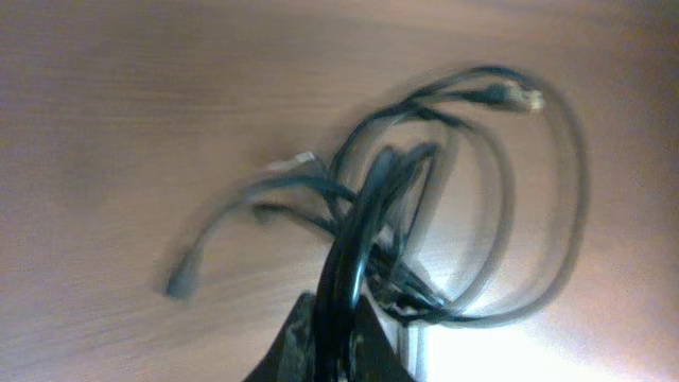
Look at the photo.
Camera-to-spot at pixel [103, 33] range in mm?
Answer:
253 mm
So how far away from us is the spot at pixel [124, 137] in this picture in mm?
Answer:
258 mm
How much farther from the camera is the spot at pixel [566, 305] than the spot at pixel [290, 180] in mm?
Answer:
180 mm
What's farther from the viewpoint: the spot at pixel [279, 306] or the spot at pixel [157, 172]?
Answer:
the spot at pixel [279, 306]
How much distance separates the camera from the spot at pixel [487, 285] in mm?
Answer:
425 mm
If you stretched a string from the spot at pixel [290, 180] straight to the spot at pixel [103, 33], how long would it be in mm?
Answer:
180 mm
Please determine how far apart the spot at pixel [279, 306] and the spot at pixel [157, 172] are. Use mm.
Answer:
153 mm
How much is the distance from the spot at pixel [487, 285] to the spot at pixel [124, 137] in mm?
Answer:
414 mm
